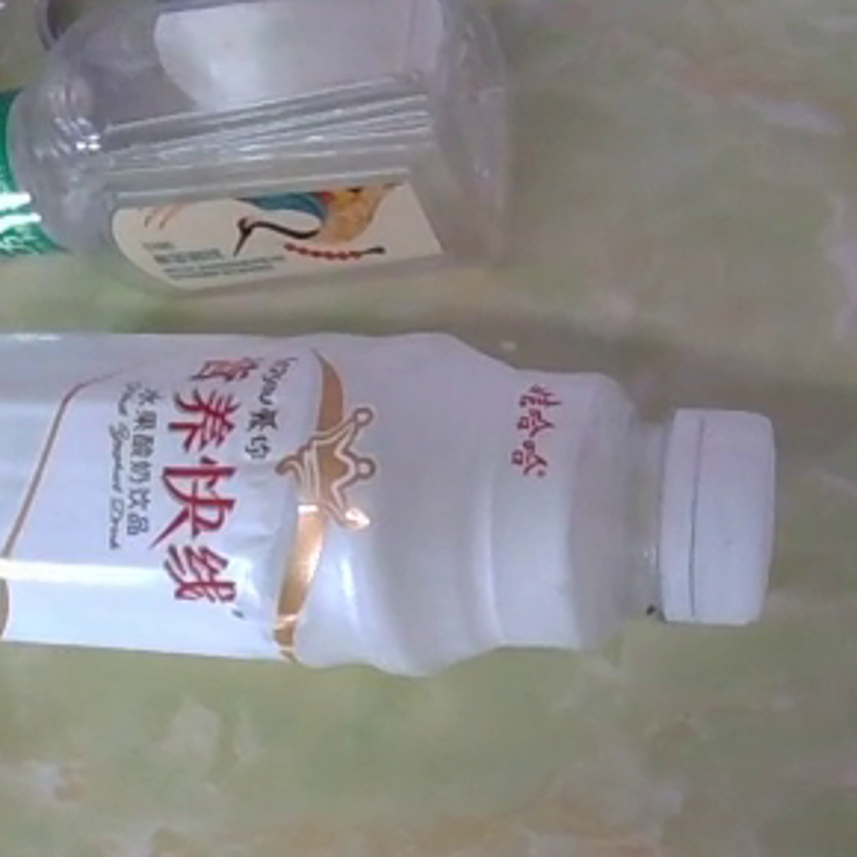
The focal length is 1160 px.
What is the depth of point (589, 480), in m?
0.202
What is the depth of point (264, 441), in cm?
20.5
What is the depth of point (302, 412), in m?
0.207
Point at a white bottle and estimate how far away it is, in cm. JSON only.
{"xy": [243, 497], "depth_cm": 20.3}
